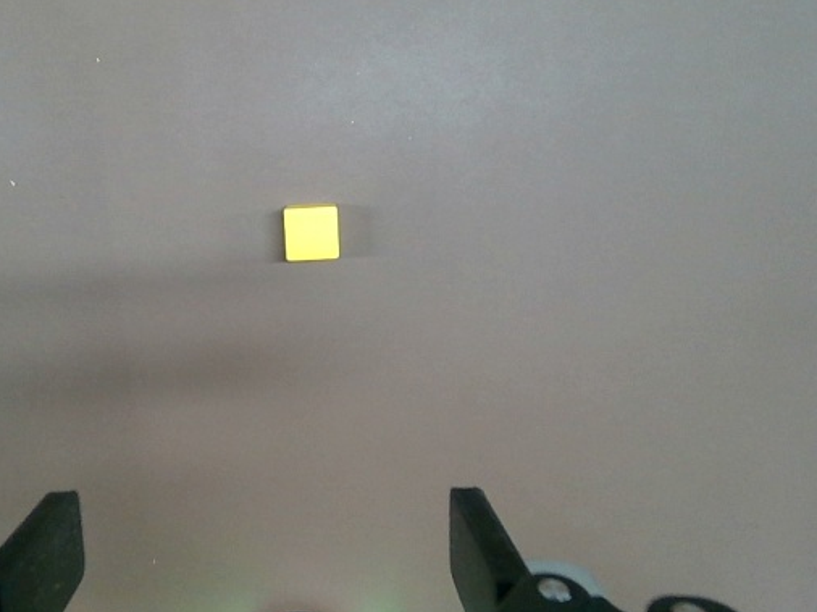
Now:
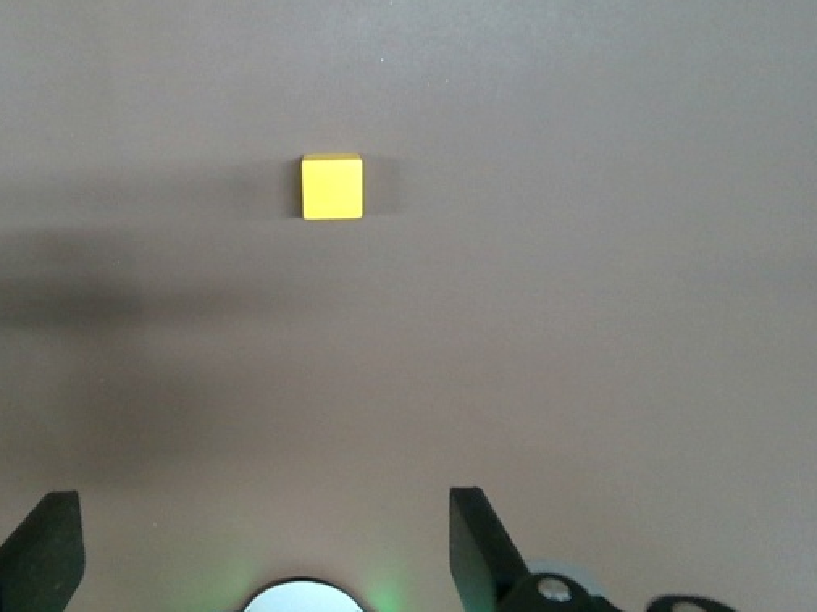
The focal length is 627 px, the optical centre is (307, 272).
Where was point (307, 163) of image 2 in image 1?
[288, 212]
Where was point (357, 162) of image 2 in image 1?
[333, 209]
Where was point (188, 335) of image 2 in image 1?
[184, 373]
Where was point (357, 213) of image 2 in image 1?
[334, 255]
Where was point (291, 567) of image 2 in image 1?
[286, 603]
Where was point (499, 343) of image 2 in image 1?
[472, 373]
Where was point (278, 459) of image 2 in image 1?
[270, 492]
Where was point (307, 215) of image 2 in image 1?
[289, 258]
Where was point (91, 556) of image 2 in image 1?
[91, 596]
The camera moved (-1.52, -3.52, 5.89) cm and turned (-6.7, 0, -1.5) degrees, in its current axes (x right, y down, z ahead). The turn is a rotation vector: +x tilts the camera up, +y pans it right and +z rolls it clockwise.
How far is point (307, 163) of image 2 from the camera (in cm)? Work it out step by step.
Match in image 1: (288, 212)
Lens distortion: small
Corrected for the turn = (288, 212) rotated by (6.7, 0, 1.5) degrees = (290, 136)
Shift in y = 136 - 163 = -27 px
Pixels from centre = 136 - 272 = -136 px
Depth = (focal length * move down - pixels from centre * move ahead) / shift = (627 * (-3.52) - (-136) * 5.89) / (-27) = (-2207.04 - (-801.04)) / (-27) = -1406 / (-27) = 52.1 cm
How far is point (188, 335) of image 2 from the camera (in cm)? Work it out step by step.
Match in image 1: (184, 373)
Lens distortion: small
Corrected for the turn = (184, 373) rotated by (6.7, 0, 1.5) degrees = (184, 296)
Shift in y = 296 - 335 = -39 px
Pixels from centre = 296 - 272 = 24 px
Depth = (focal length * move down - pixels from centre * move ahead) / shift = (627 * (-3.52) - 24 * 5.89) / (-39) = (-2207.04 - 141.36) / (-39) = -2348.4 / (-39) = 60.2 cm
